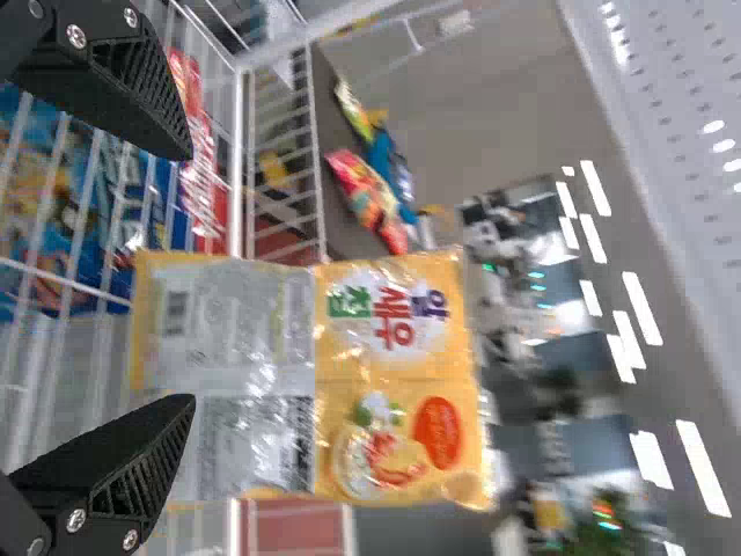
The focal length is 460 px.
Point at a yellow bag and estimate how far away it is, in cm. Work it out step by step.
Position in the image: (394, 382)
Endpoints: (130, 380), (474, 379)
Span in the image = sqrt((474 - 130)^2 + (380 - 379)^2) = 344 px
Actual span: about 22.4 cm
Distance = focal length * actual span / span in the image = 460 * 22.4 / 344 = 30.0 cm
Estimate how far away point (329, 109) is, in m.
1.409
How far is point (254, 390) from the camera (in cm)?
27.7
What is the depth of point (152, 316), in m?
0.298
